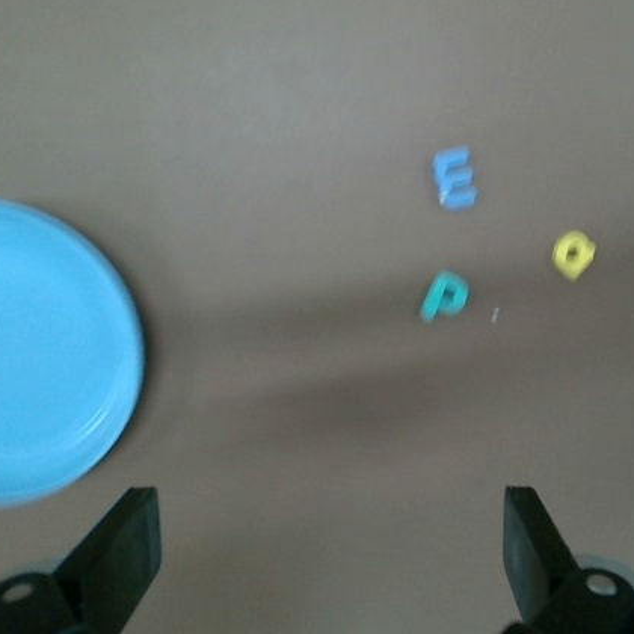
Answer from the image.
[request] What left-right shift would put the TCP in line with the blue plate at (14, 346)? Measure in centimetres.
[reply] The lateral shift required before the jaws line up with the blue plate at (14, 346) is 22.9 cm left.
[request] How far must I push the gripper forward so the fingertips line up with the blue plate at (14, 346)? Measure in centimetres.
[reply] In the pointing direction, the distance still to close between the jaws and the blue plate at (14, 346) is 22.6 cm.
